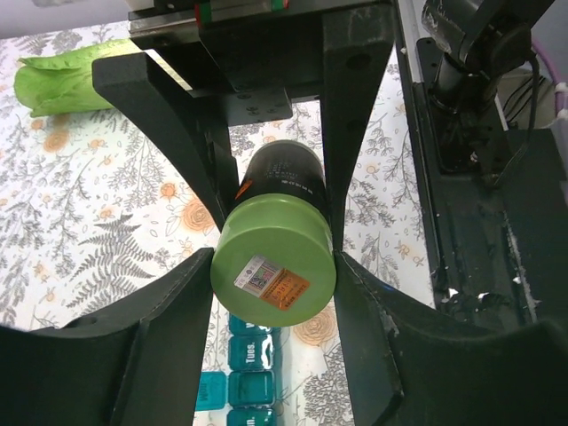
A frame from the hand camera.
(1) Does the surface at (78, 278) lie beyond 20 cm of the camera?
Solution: yes
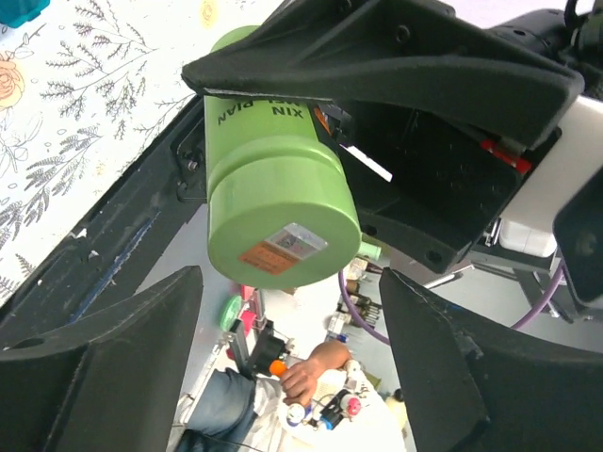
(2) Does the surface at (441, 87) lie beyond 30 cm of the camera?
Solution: no
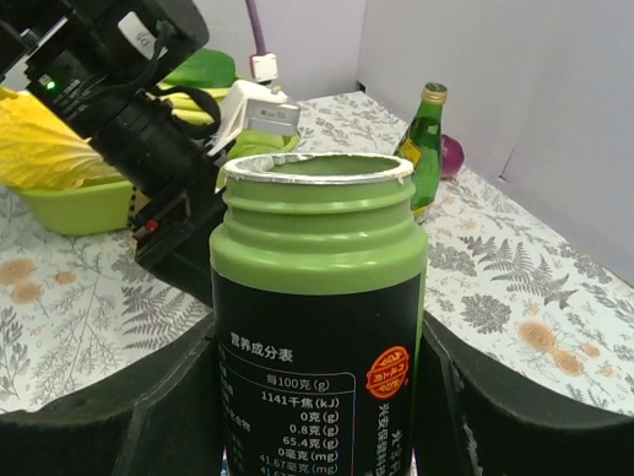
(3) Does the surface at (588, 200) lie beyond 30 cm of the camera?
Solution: yes
